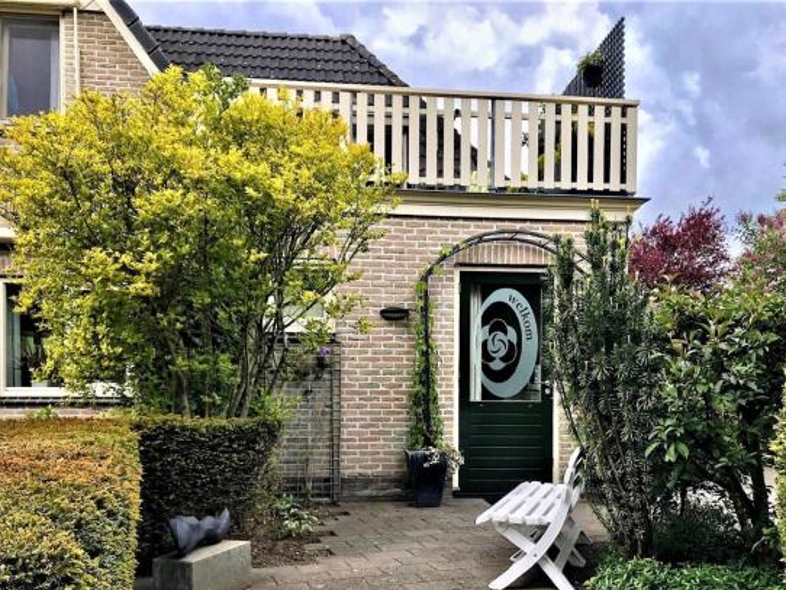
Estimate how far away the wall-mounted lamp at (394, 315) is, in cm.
823.4
